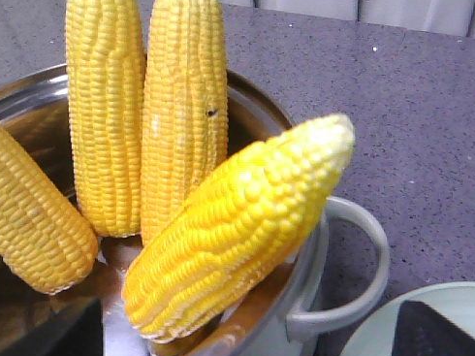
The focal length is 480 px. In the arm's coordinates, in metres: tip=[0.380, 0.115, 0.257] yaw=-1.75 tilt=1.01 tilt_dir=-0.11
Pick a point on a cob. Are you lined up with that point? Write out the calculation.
Cob: at (105, 57)
Going straight down, the gripper lands: below the picture
Offset right in the picture ≈ -0.090 m
Offset up in the picture ≈ 0.187 m
Picture right, in the arm's axes = (cos(yaw), sin(yaw)) = (cos(-1.75), sin(-1.75)) = (-0.178, -0.984)
Picture up, in the arm's axes = (-sin(yaw), cos(yaw)) = (0.984, -0.178)
Move = offset right × picture right + offset up × picture up = -0.090 × (-0.178, -0.984) + 0.187 × (0.984, -0.178) = (0.200, 0.055) m
Target = tip + move = (0.380, 0.115) + (0.200, 0.055) = (0.580, 0.170) m
Length of the move = √(0.200² + 0.055²) = 0.207 m
Lined up (within 0.02 m)? 0.207 ≥ 0.02, so no
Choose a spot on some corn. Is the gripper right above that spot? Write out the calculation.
Corn: at (254, 210)
Going straight down, the gripper lands: below the picture
Offset right in the picture ≈ -0.002 m
Offset up in the picture ≈ 0.055 m
Picture right, in the arm's axes = (cos(yaw), sin(yaw)) = (cos(-1.75), sin(-1.75)) = (-0.178, -0.984)
Picture up, in the arm's axes = (-sin(yaw), cos(yaw)) = (0.984, -0.178)
Move = offset right × picture right + offset up × picture up = -0.002 × (-0.178, -0.984) + 0.055 × (0.984, -0.178) = (0.054, -0.008) m
Target = tip + move = (0.380, 0.115) + (0.054, -0.008) = (0.434, 0.107) m
Length of the move = √(0.054² + (-0.008)²) = 0.055 m
Lined up (within 0.02 m)? 0.055 ≥ 0.02, so no
